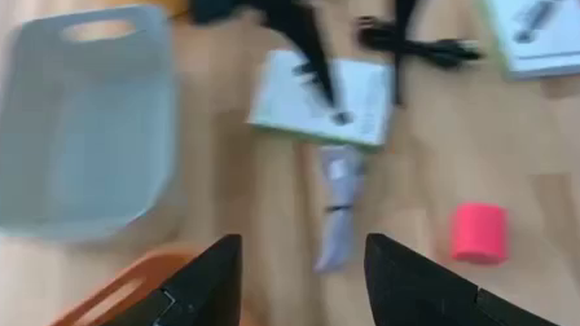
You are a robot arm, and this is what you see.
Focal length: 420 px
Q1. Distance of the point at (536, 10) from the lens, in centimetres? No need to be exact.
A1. 42 cm

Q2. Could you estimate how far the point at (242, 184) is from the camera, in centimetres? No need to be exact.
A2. 37 cm

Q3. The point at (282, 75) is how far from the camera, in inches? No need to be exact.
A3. 16 in

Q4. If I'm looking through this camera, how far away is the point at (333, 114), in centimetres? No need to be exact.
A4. 38 cm

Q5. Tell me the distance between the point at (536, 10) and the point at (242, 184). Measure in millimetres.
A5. 328 mm

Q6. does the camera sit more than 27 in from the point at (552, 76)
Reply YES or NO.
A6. NO

